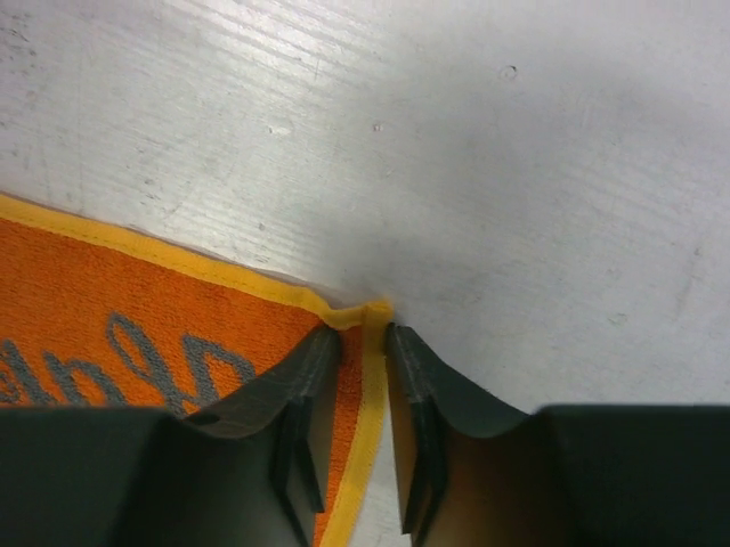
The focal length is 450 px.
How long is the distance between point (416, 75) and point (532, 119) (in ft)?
0.11

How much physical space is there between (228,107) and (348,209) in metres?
0.04

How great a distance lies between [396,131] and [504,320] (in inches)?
2.75

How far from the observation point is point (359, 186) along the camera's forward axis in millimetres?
134

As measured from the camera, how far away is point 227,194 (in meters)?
0.14

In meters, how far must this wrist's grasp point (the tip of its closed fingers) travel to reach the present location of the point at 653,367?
0.10

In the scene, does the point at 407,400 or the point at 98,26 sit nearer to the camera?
the point at 407,400

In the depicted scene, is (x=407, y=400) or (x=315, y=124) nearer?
(x=407, y=400)

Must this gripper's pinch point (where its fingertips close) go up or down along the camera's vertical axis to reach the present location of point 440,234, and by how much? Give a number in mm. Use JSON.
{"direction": "up", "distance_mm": 30}

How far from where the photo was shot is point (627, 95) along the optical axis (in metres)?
0.12

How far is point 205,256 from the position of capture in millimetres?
143

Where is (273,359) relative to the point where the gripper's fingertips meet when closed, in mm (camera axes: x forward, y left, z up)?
(3, 27, -11)

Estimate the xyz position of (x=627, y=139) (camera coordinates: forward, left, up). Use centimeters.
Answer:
(12.7, -7.6, 3.8)

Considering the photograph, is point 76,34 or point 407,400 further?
point 76,34

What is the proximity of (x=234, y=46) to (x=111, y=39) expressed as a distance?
3.4 centimetres

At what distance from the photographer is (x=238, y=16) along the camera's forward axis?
12.0 centimetres

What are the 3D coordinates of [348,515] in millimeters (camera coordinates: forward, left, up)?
(176, 6, -96)

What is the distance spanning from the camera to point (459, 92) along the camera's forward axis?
125mm

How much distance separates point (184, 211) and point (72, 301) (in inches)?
2.05

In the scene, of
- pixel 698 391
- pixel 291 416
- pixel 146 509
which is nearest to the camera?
pixel 146 509

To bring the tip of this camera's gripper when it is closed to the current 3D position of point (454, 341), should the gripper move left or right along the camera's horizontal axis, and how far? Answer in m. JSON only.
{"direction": "right", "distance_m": 0.034}

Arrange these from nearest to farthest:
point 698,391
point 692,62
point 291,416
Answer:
point 291,416
point 692,62
point 698,391

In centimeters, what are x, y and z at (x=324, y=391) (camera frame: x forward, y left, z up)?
(8.8, 0.8, -2.4)

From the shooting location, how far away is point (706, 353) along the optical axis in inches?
5.86

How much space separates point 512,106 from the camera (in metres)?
0.12

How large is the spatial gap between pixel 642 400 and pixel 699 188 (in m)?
0.07

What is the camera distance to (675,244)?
137 millimetres
